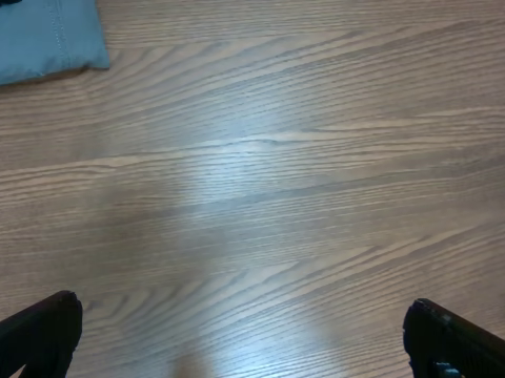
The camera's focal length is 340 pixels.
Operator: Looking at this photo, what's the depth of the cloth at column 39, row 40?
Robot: 33.3 cm.
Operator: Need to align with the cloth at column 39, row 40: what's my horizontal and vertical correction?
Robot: Left 20.3 cm and up 5.8 cm.
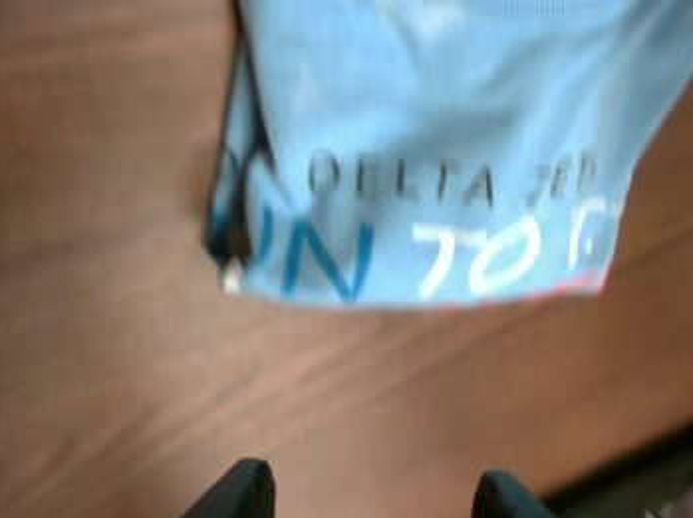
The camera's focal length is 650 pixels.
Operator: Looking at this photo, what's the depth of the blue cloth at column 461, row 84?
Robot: 23.7 cm.
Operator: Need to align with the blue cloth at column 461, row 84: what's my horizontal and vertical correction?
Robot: Right 3.1 cm and up 2.7 cm.
